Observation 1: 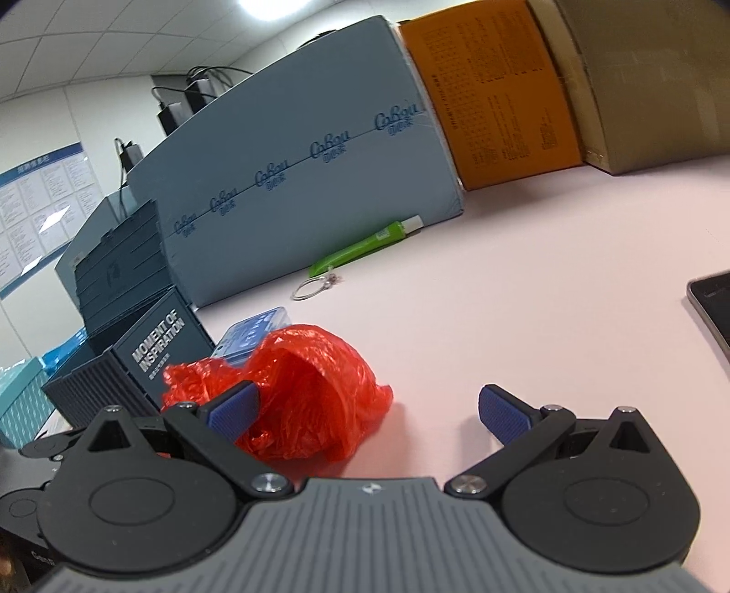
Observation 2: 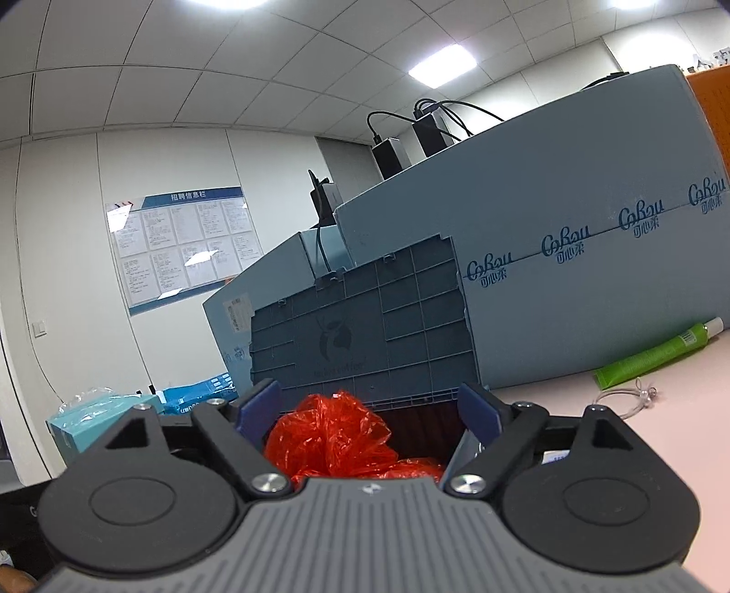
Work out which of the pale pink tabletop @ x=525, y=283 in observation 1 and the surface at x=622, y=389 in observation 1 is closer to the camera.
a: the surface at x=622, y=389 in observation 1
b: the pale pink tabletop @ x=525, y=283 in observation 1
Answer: a
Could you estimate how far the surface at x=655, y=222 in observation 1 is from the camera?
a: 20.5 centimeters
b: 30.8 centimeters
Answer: a
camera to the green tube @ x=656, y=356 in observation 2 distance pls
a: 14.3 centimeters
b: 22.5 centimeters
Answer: b
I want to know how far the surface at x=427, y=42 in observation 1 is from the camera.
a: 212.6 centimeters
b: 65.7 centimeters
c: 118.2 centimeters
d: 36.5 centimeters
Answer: d
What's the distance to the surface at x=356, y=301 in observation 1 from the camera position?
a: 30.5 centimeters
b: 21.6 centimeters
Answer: a
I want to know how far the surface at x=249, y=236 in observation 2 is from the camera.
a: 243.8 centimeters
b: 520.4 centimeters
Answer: a
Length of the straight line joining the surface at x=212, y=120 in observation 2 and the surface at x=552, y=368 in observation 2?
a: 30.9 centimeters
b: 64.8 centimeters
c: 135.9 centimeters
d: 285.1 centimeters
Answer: d
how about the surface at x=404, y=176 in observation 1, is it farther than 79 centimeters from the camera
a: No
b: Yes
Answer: a
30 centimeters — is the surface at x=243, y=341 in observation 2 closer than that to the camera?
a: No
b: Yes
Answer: a
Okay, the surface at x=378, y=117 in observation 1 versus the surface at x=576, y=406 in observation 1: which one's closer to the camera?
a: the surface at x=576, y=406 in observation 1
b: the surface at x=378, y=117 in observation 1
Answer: a
